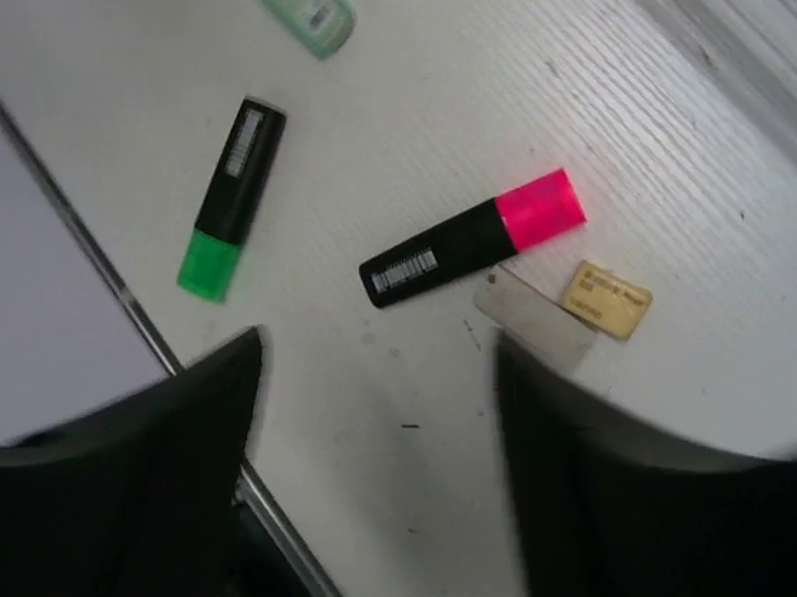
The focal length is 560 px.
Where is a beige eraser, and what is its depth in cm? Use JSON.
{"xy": [596, 296], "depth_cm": 23.8}
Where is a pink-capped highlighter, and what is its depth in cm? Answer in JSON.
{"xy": [530, 214], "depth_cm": 24.0}
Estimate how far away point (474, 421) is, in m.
0.269
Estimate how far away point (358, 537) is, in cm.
29.2
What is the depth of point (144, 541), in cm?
8.0
